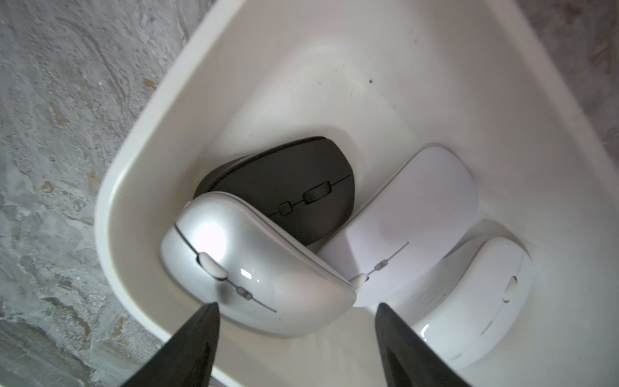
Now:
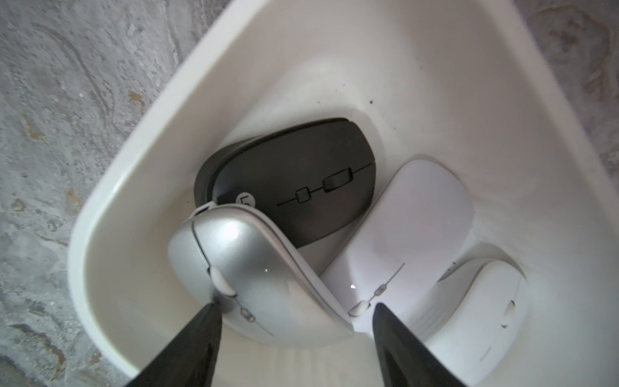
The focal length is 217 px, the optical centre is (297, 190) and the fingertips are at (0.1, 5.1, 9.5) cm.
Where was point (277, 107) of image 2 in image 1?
[279, 89]
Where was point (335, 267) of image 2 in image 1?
[333, 245]
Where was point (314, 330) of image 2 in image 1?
[314, 301]
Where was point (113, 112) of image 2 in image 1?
[129, 98]
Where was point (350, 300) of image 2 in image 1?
[350, 272]
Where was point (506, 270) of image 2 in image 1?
[507, 246]
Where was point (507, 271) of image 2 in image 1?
[509, 248]
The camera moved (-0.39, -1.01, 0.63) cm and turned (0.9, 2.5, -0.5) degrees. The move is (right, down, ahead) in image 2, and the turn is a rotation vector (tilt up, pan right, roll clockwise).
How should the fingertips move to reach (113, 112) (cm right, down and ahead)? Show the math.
In image 1: (129, 98)
Lens distortion: small, but non-square pixels can throw off triangulation
Depth by eye ≈ 12.1 cm
Right of the camera ≈ -10.3 cm
Down from the camera ≈ -4.1 cm
From the fingertips = (right, down, depth) − fingertips = (-10.3, -4.1, 12.1) − (0.1, 5.1, 9.5) = (-10.4, -9.2, 2.6) cm
Between the fingers? no
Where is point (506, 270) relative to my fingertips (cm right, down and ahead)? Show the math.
In image 1: (507, 246)
Lens distortion: small, but non-square pixels can throw off triangulation
Depth by eye ≈ 13.4 cm
Right of the camera ≈ 13.0 cm
Down from the camera ≈ 4.6 cm
From the fingertips = (right, down, depth) − fingertips = (13.0, 4.6, 13.4) − (0.1, 5.1, 9.5) = (12.9, -0.5, 3.9) cm
Between the fingers? no
